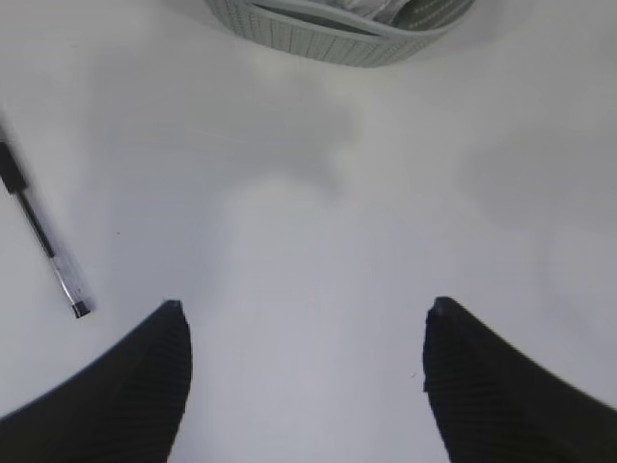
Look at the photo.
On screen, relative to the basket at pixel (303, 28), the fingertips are lower.
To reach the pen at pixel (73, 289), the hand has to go left.
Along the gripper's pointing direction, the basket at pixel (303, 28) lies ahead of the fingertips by 15.0 cm.
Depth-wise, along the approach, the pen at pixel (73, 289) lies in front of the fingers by 14.8 cm.
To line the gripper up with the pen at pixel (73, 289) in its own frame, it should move 13.8 cm left and 8.8 cm down.
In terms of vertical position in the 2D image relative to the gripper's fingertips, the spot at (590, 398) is further down.
